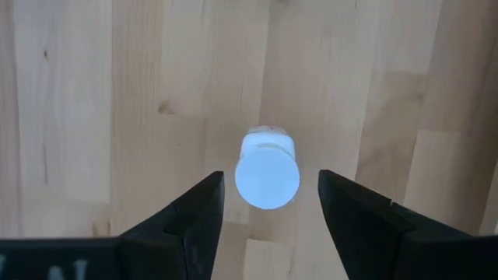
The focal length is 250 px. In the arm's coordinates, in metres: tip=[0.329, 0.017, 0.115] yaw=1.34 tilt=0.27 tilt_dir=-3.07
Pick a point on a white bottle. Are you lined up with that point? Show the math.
White bottle: pixel (267, 173)
Where the gripper would land: (272, 162)
Offset right in the picture: about -0.003 m
Offset up in the picture: about -0.007 m
Picture right, in the arm's axes = (cos(yaw), sin(yaw)) = (cos(1.34), sin(1.34)) = (0.229, 0.973)
Picture up, in the arm's axes = (-sin(yaw), cos(yaw)) = (-0.973, 0.229)
Move = offset right * picture right + offset up * picture up = -0.003 * (0.229, 0.973) + (-0.007) * (-0.973, 0.229) = (0.006, -0.005) m
Goal = tip + move = (0.329, 0.017) + (0.006, -0.005) = (0.335, 0.012) m
Length of the move = sqrt(0.006^2 + (-0.005)^2) = 0.008 m
Lined up (within 0.02 m)? 0.008 < 0.02, so yes
